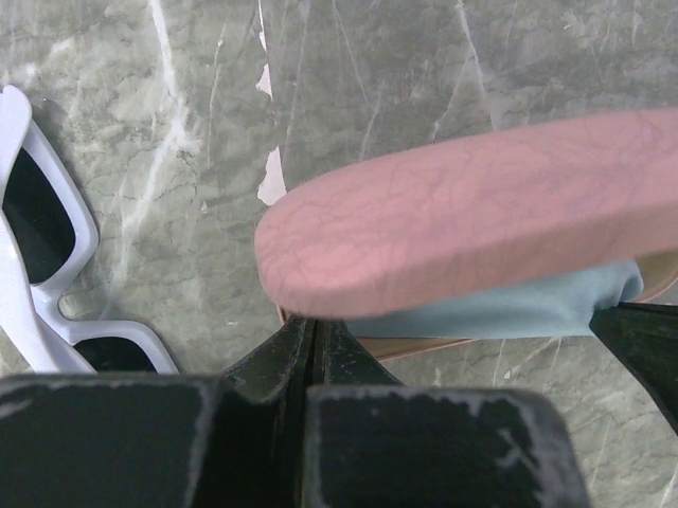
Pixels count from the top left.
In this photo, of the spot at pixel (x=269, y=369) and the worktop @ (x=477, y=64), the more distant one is the worktop @ (x=477, y=64).
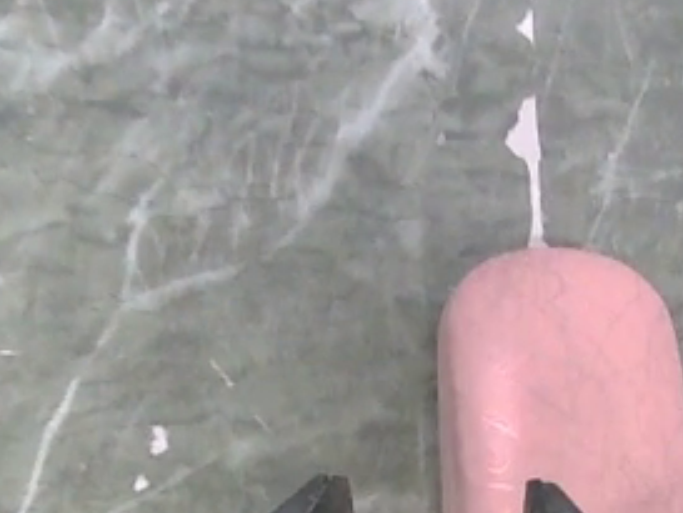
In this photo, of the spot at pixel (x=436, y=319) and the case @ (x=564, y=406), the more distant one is the spot at pixel (x=436, y=319).
